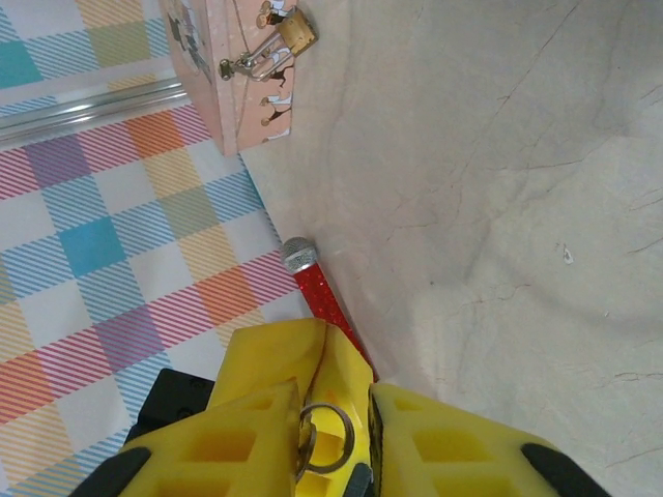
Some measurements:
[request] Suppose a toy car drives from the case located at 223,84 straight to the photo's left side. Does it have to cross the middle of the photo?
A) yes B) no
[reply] B
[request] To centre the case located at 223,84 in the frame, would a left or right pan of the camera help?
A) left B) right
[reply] A
